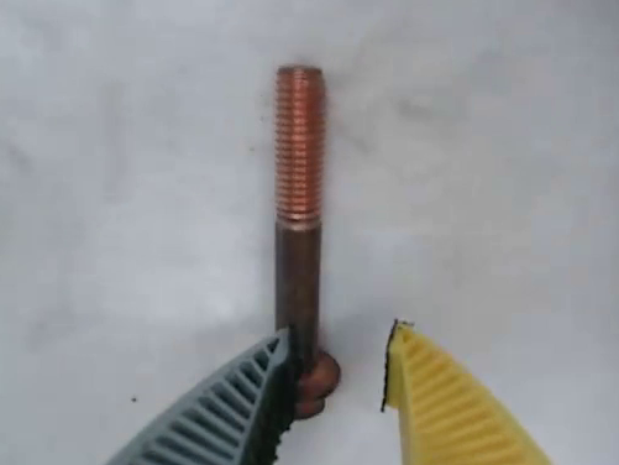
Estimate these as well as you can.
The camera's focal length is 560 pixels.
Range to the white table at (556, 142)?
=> That's 0.114 m.
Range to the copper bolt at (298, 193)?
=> That's 0.112 m.
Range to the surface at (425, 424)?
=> That's 0.095 m.
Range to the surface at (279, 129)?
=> That's 0.110 m.
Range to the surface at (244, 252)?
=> That's 0.126 m.
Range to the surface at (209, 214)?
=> That's 0.123 m.
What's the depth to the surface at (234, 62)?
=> The camera is 0.112 m from the surface at (234, 62).
